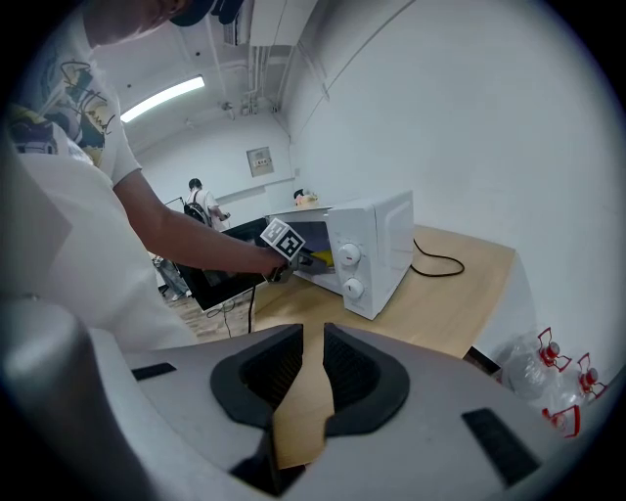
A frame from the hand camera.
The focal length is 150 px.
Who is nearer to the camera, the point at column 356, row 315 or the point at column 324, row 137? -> The nearer one is the point at column 356, row 315.
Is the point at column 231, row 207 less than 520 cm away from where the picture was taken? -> Yes
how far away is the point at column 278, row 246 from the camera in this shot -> That's 34 cm.
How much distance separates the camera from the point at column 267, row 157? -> The camera is 242 cm from the point at column 267, row 157.
